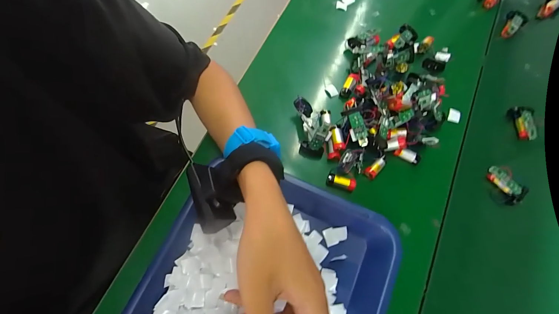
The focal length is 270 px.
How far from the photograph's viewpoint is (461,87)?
1.590ft

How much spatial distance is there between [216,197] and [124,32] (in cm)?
16.1

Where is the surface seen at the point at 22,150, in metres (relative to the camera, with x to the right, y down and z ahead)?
(-0.271, -0.006, 0.282)

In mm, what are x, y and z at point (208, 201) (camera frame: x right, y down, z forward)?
(-66, 42, 249)

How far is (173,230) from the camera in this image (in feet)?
1.01

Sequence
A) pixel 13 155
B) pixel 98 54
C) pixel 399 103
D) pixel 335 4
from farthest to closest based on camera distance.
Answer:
pixel 335 4
pixel 399 103
pixel 13 155
pixel 98 54

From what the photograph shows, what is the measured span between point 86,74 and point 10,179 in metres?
0.18

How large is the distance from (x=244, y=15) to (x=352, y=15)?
1.43m

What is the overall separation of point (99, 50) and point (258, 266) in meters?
0.20

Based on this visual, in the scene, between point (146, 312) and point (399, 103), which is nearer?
point (146, 312)

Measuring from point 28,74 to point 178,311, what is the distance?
0.26 meters

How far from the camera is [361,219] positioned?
0.32m

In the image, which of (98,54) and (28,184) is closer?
(98,54)

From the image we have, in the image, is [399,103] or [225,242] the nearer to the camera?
[225,242]

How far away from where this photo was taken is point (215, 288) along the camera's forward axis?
0.31 m

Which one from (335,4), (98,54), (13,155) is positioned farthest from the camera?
(335,4)

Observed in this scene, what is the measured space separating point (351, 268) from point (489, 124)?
0.41m

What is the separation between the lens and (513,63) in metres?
0.45

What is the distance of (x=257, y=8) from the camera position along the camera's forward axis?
1.67 m

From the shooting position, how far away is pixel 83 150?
0.31 meters

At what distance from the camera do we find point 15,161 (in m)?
0.28

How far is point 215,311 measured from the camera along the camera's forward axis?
0.30 metres

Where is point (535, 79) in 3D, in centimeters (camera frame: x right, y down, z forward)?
(42.7, -12.9, 44.5)
